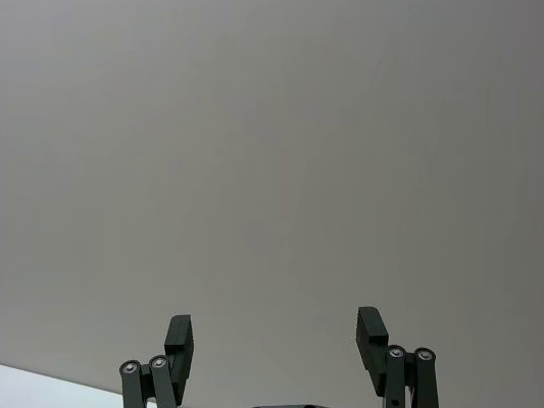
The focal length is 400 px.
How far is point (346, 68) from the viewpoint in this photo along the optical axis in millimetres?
392

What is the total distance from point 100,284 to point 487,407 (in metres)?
0.457

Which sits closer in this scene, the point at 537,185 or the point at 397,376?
the point at 397,376

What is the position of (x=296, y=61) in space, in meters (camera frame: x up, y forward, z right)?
(0.143, 0.401, 0.024)

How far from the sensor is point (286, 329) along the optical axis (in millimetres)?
456

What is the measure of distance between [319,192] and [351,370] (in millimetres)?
200

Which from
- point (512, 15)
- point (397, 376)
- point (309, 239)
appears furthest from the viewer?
point (309, 239)

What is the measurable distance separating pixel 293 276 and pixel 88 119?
289 mm

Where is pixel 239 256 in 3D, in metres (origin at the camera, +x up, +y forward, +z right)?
(-0.060, 0.460, -0.038)

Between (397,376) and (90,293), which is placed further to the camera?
(90,293)

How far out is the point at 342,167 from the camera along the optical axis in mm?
409

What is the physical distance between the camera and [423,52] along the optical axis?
1.208 feet

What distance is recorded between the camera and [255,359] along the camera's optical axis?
0.473 meters

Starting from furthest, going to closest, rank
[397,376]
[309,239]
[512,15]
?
[309,239]
[512,15]
[397,376]

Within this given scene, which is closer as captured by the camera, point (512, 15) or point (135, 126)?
point (512, 15)

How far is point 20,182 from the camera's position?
0.482m

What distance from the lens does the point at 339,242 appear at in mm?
422

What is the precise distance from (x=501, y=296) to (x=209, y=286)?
30.8 cm

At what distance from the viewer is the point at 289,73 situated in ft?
1.331

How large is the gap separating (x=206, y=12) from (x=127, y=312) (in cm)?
36.9

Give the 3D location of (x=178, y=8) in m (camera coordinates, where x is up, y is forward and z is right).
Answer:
(0.196, 0.400, -0.094)

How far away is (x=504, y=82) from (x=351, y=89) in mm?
133

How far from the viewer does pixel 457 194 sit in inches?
14.83
